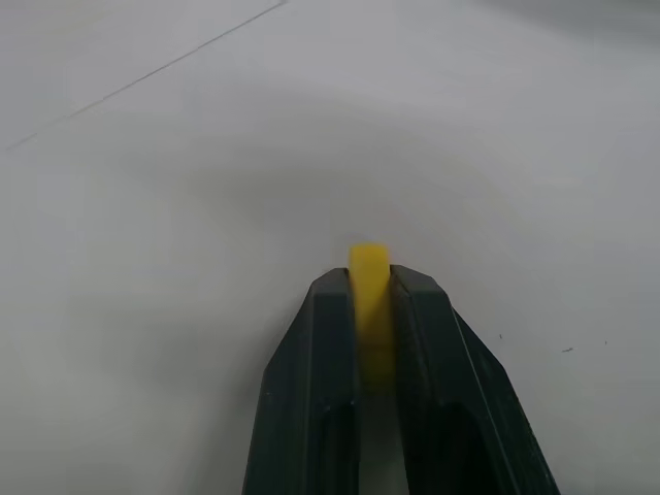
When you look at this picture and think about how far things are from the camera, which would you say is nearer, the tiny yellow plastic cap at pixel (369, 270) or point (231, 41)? The tiny yellow plastic cap at pixel (369, 270) is the nearer one.
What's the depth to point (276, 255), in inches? 4.3in.
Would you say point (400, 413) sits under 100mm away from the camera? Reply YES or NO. YES
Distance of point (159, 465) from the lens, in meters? The camera is 0.081m from point (159, 465).
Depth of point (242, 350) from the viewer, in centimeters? Maybe 9.4cm.
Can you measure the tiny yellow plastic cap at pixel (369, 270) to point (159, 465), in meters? Around 0.059m, point to point.
